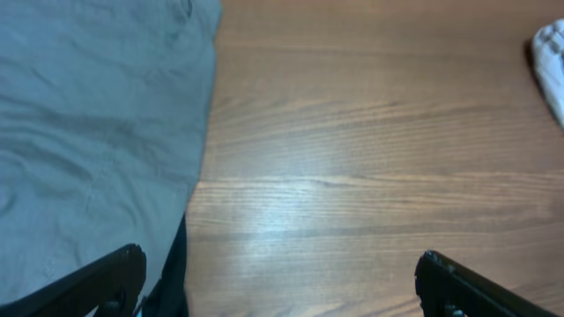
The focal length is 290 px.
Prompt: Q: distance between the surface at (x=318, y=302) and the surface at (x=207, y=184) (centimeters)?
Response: about 20.6 cm

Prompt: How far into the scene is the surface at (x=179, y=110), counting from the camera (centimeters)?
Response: about 36.3 cm

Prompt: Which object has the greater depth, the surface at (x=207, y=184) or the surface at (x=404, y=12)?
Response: the surface at (x=404, y=12)

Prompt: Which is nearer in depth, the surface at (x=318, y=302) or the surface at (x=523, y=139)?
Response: the surface at (x=318, y=302)

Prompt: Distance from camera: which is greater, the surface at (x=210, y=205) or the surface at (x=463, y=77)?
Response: the surface at (x=463, y=77)

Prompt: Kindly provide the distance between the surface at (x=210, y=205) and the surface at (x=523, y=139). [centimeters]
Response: about 51.9 cm

